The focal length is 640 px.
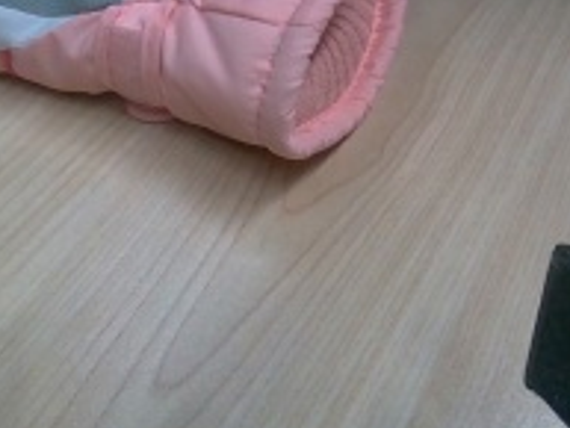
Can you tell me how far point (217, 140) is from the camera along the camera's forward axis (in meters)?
0.19

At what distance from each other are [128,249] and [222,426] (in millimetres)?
53

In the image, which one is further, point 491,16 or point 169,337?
point 491,16

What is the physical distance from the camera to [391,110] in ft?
0.65

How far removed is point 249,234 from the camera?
0.16 m

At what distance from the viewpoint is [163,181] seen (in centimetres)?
17.4

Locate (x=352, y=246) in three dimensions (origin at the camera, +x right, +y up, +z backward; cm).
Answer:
(1.6, -0.8, -16.2)

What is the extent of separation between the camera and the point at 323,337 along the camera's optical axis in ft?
0.47

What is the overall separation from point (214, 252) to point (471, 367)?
0.06 meters

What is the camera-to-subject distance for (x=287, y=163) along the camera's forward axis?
0.594ft

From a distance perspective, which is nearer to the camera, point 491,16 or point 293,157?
point 293,157

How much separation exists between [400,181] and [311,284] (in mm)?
43

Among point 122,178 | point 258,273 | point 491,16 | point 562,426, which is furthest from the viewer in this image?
point 491,16

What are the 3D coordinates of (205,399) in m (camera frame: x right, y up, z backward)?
(-0.017, -0.039, -0.130)

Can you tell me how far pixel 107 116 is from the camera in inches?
7.59

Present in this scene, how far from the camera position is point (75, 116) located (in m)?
0.19

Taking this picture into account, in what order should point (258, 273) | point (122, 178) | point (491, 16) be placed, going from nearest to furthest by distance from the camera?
point (258, 273), point (122, 178), point (491, 16)

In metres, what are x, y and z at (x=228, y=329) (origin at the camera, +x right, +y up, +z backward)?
(-0.013, -0.026, -0.143)

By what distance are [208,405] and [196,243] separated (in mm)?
44

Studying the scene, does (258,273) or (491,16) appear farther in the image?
(491,16)

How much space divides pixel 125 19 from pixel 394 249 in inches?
3.69

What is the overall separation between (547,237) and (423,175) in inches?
1.33

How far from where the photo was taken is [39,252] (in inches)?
6.11
